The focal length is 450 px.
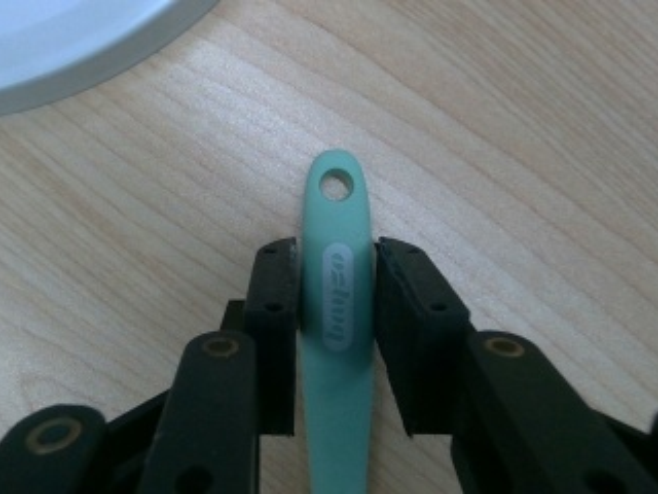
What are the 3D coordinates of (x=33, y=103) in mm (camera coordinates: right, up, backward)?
(-73, 35, -105)

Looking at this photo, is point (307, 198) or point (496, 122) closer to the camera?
point (307, 198)

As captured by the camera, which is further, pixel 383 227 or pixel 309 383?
pixel 383 227

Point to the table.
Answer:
(585,155)

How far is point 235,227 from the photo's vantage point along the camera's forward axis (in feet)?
0.36

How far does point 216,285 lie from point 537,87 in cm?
9.5

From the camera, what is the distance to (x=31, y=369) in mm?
105

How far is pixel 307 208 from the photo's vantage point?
0.303 feet

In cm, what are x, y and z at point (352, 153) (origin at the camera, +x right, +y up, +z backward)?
(0.6, 2.4, -11.3)

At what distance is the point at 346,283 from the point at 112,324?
0.06 m

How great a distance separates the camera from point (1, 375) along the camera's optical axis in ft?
0.34

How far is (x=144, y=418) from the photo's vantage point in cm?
6.3

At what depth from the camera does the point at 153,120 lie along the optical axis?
0.358 ft

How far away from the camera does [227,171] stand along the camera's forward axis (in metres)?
0.11

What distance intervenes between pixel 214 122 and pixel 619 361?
118 millimetres

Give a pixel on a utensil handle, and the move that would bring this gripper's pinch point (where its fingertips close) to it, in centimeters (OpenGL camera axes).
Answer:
(336, 309), offset (0.0, -0.6, 2.3)

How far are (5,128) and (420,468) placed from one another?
0.439 feet

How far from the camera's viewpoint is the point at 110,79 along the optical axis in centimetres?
10.8
